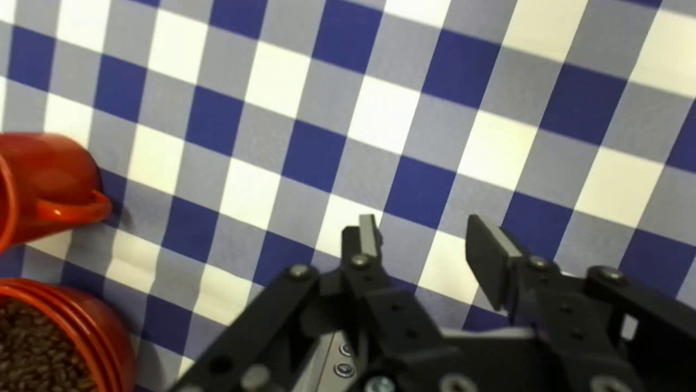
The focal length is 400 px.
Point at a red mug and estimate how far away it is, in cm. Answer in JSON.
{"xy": [51, 199], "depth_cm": 27.4}
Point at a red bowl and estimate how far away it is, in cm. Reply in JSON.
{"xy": [37, 289], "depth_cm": 28.5}
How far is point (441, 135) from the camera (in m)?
0.275
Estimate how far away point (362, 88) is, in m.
0.279
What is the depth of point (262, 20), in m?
0.284
